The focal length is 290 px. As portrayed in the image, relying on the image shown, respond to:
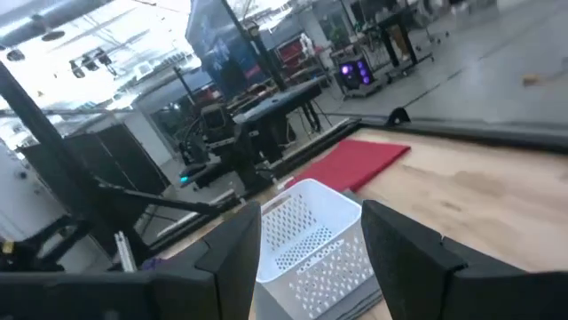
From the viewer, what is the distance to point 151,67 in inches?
169.31

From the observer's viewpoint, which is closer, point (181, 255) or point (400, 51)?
point (181, 255)

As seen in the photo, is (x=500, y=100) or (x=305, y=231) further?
(x=500, y=100)

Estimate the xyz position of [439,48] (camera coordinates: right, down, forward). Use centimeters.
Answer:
(228.8, -167.0, 421.9)

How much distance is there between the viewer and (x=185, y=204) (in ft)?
2.606

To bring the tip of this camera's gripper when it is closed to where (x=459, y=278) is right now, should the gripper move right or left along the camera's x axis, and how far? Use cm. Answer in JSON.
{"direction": "right", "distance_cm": 2.4}

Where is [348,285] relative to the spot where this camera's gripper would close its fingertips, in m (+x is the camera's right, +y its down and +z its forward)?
(0.065, 0.129, 0.231)

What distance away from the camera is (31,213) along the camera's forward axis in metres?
3.240

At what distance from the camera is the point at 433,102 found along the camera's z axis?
3.194m

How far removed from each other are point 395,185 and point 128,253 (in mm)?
661

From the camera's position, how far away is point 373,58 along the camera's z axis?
4.208 metres

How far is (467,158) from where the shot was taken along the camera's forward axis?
0.473 metres

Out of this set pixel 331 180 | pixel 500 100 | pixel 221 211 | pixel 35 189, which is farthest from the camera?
pixel 35 189

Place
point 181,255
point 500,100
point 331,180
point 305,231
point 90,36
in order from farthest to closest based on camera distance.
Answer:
1. point 90,36
2. point 500,100
3. point 331,180
4. point 305,231
5. point 181,255

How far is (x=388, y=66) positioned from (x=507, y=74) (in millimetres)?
1636

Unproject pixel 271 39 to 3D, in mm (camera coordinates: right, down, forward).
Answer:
(-194, -1718, 4047)

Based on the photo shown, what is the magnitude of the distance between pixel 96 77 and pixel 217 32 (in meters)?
3.835

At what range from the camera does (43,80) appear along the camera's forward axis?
3958 mm

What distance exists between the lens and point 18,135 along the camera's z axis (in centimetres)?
341.8

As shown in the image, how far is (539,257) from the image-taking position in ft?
0.909

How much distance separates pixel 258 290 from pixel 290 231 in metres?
0.112

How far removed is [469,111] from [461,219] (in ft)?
9.020

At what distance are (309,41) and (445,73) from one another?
1.855 metres

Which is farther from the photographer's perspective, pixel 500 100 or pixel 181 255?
pixel 500 100

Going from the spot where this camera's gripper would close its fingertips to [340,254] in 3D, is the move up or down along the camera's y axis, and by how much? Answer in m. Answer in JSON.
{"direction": "down", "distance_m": 0.086}

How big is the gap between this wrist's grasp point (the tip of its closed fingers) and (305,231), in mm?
413

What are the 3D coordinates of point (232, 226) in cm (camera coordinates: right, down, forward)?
(-1.5, 1.8, 8.2)
